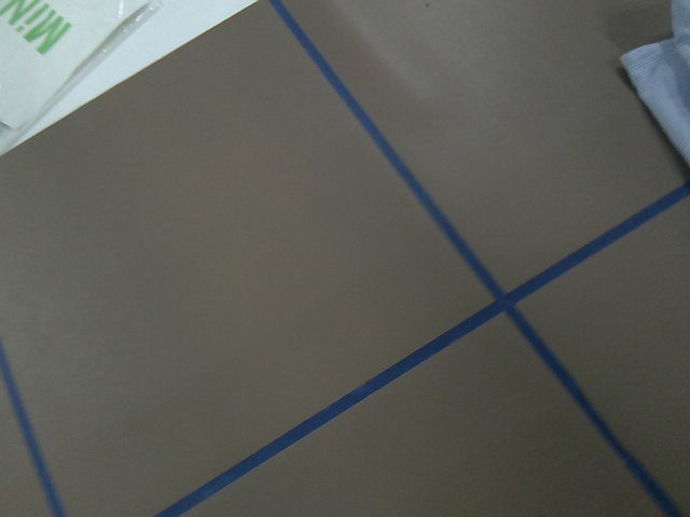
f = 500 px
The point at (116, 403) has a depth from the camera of 17 inches.
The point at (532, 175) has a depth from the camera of 17 inches.
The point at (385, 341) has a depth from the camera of 16 inches.
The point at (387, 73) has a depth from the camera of 19 inches.
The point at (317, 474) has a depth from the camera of 15 inches.
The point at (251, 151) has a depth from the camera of 19 inches.
